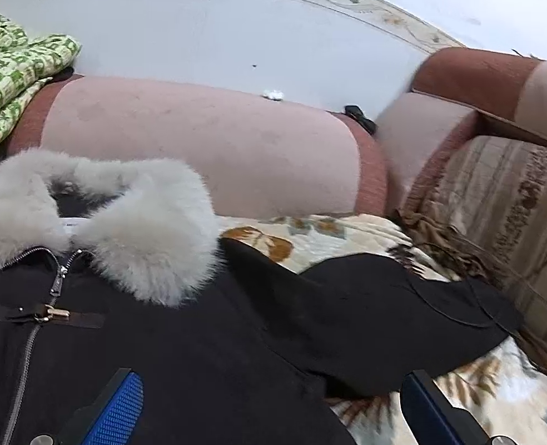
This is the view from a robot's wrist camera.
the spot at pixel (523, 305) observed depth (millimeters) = 448
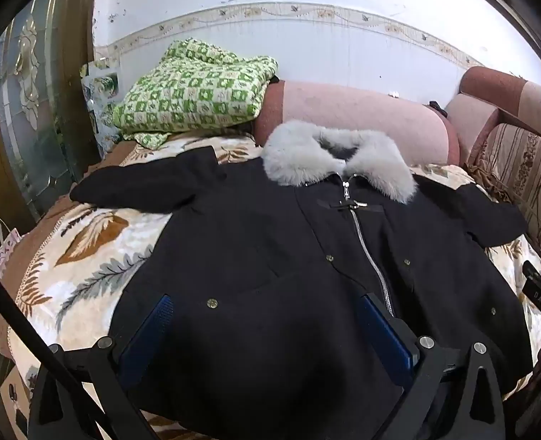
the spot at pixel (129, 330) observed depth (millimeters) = 69
